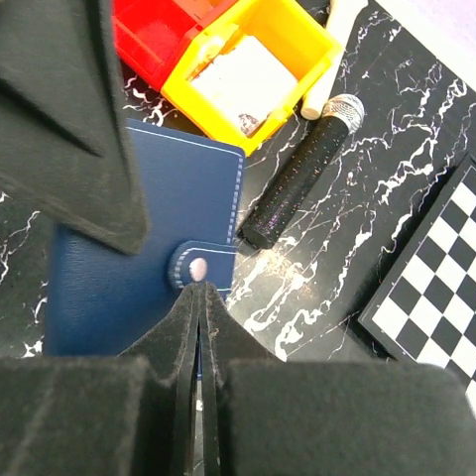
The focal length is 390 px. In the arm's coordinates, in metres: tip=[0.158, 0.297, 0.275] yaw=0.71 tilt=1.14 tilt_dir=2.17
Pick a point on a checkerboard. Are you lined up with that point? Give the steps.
Checkerboard: at (431, 312)
Spot straight below the gripper: (139, 326)
Error right in the image ≈ 0.346 m
Error up in the image ≈ 0.019 m
Image right, in the arm's axes = (cos(yaw), sin(yaw)) = (cos(0.71), sin(0.71)) = (0.758, 0.652)
Image up, in the arm's axes = (-sin(yaw), cos(yaw)) = (-0.652, 0.758)
Move = error right · image right + error up · image up = 0.346 · (0.758, 0.652) + 0.019 · (-0.652, 0.758) = (0.250, 0.240) m
Goal = tip + move = (0.158, 0.297) + (0.250, 0.240) = (0.408, 0.537) m
Length of the move = √(0.250² + 0.240²) = 0.347 m
Lined up (within 0.02 m)? 0.347 ≥ 0.02, so no
